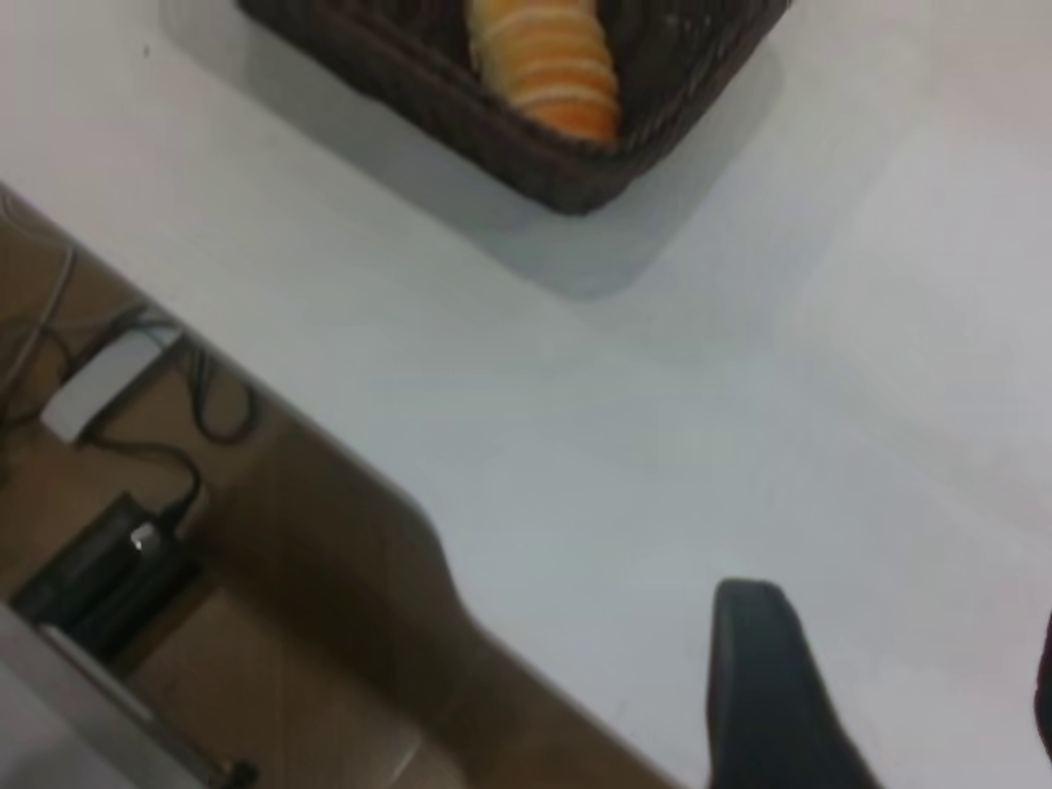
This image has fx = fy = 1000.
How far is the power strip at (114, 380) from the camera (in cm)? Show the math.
Physical span ≈ 7.1 cm
Endpoints: (94, 357), (127, 396)
Apparent span = √((127 − 94)² + (396 − 357)²) = 51 px
Depth = focal length × physical span / apparent span = 1000 × 7.1 / 51 = 139.2 cm
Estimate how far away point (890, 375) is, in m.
0.47
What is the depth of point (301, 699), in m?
1.23
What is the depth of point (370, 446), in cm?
44.3
